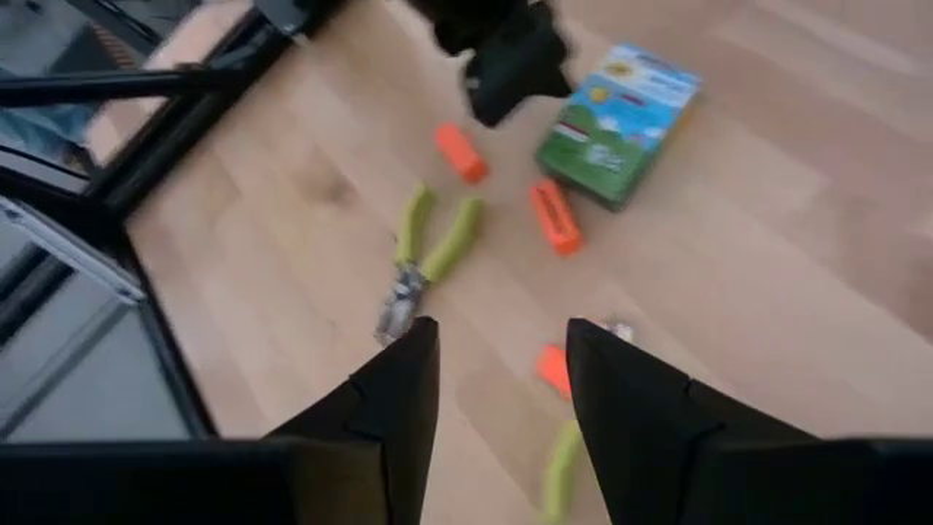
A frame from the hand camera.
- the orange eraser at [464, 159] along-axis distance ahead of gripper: 293 millimetres
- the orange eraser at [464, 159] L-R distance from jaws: Left 11 millimetres
